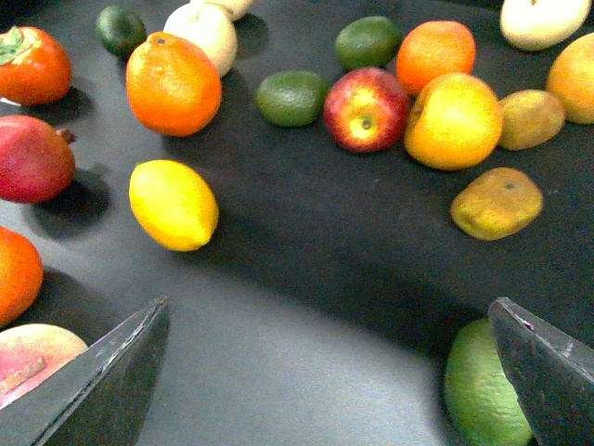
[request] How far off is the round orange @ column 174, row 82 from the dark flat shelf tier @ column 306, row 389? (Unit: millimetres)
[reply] 288 millimetres
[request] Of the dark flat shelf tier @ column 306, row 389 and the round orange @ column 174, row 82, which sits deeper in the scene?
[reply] the round orange
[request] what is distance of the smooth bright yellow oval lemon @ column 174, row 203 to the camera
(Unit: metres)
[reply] 0.287 metres
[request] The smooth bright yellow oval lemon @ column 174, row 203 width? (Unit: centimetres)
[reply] 8.6 centimetres
